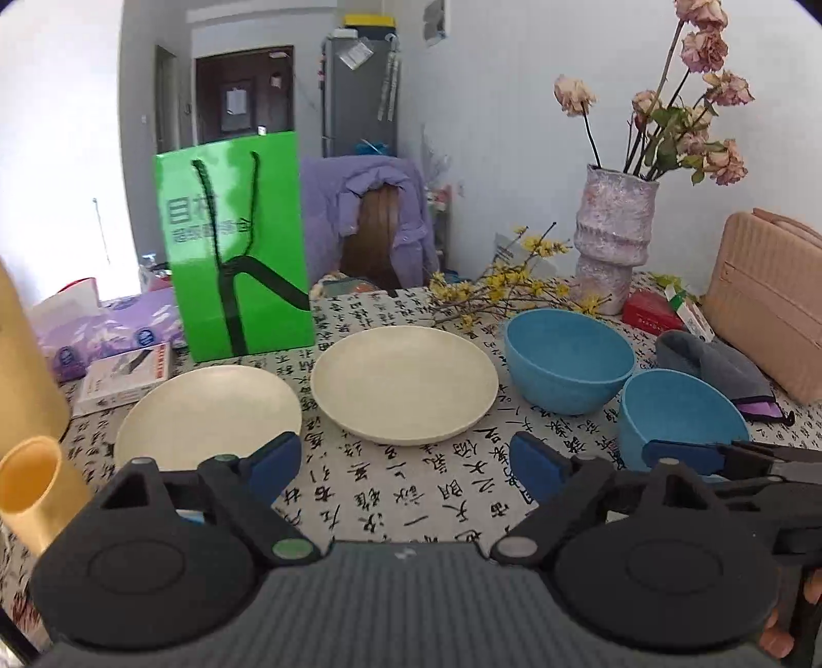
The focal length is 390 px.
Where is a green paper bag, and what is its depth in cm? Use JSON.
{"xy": [241, 288], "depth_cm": 42.2}
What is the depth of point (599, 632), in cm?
3.7
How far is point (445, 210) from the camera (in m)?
1.98
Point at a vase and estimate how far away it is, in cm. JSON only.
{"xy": [615, 219], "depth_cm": 49.9}
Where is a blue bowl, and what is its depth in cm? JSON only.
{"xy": [569, 363], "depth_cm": 42.7}
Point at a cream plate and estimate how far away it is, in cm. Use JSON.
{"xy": [395, 386], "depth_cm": 42.0}
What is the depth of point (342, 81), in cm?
232.5
